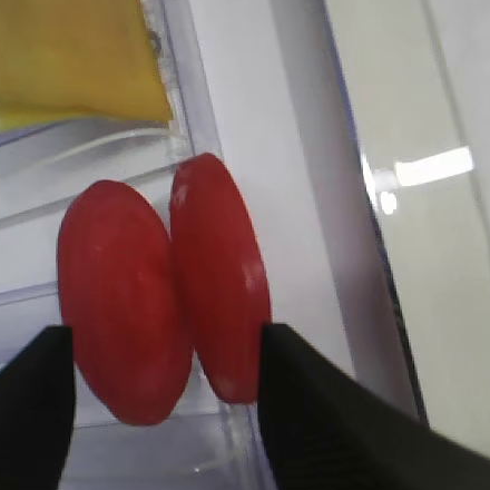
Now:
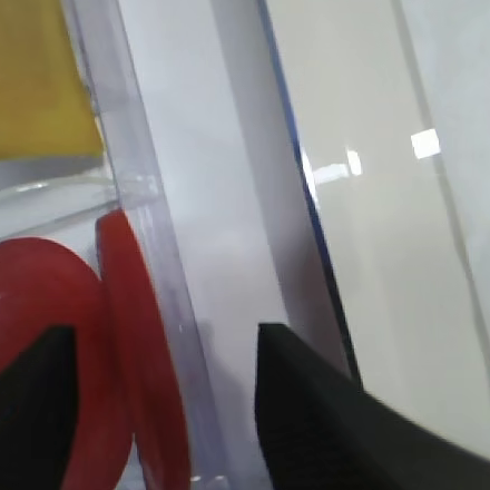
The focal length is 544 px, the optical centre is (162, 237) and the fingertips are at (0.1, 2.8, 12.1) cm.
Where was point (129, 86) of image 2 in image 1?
[195, 66]
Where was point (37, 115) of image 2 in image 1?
[123, 80]
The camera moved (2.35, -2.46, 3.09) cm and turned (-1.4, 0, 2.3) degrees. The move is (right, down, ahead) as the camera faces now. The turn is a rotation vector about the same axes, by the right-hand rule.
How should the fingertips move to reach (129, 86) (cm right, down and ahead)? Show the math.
Match in image 1: (195, 66)
Lens distortion: small
Corrected for the turn = (195, 66) rotated by (1.4, 0, -2.3) degrees = (188, 50)
Parallax in x = 188 - 129 = 59 px
Pixels from centre = 188 - 162 = 26 px
Depth = (focal length × move right - pixels from centre × move ahead) / parallax = (544 × 2.35 - 26 × 3.09) / 59 = (1278.4 - 80.34) / 59 = 1198.06 / 59 = 20.3 cm
Right of the camera = (x - centre x) × depth / focal length = (129 - 162) × 20.3 / 544 = -1.2 cm
Down from the camera = (y - centre y) × depth / focal length = (86 - 237) × 20.3 / 544 = -5.6 cm
From the fingertips = (right, down, depth) - fingertips = (-1.2, -5.6, 20.3) - (0.1, 2.8, 12.1) = (-1.3, -8.4, 8.2) cm
Would closing now pinch that exact spot? no
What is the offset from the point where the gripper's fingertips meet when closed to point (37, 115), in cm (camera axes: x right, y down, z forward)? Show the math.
Match in image 1: (123, 80)
Lens distortion: small
Corrected for the turn = (123, 80) rotated by (1.4, 0, -2.3) degrees = (116, 67)
Parallax in x = 116 - 37 = 79 px
Pixels from centre = 116 - 162 = -46 px
Depth = (focal length × move right - pixels from centre × move ahead) / parallax = (544 × 2.35 - (-46) × 3.09) / 79 = (1278.4 - (-142.14)) / 79 = 1420.54 / 79 = 18.0 cm
Right of the camera = (x - centre x) × depth / focal length = (37 - 162) × 18.0 / 544 = -4.1 cm
Down from the camera = (y - centre y) × depth / focal length = (115 - 237) × 18.0 / 544 = -4.0 cm
From the fingertips = (right, down, depth) - fingertips = (-4.1, -4.0, 18.0) - (0.1, 2.8, 12.1) = (-4.2, -6.8, 5.9) cm
Would closing now pinch that exact spot? no
